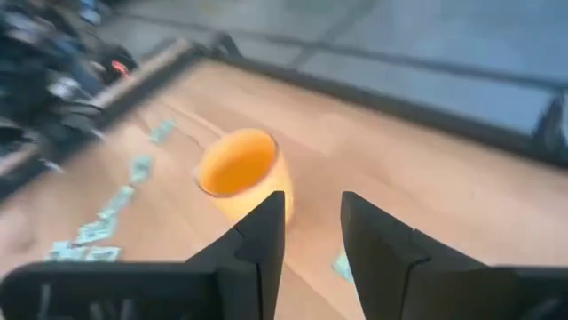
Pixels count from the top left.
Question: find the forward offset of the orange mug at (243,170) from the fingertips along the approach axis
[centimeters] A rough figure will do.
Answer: Roughly 20 centimeters

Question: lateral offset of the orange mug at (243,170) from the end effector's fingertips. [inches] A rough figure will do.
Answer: Left: 2 inches

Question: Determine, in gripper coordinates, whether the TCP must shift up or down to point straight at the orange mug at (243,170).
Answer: Down

